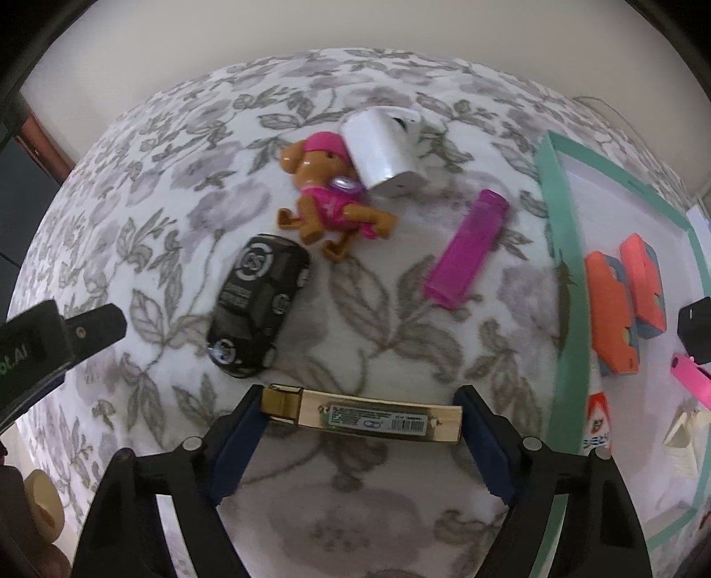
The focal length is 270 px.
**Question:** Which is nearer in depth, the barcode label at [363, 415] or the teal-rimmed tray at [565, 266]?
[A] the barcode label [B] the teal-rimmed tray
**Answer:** A

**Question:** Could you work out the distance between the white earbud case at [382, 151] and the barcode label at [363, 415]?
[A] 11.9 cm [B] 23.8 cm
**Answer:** A

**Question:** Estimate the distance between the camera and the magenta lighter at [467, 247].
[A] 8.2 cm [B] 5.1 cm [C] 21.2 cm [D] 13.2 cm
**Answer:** D

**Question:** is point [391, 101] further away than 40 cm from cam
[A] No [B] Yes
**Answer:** A

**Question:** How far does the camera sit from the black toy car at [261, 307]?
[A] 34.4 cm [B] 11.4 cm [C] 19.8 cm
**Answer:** B

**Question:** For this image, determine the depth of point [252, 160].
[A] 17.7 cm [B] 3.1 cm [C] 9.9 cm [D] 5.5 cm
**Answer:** A

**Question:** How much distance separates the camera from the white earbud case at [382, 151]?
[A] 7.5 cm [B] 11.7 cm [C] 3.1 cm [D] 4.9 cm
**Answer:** B

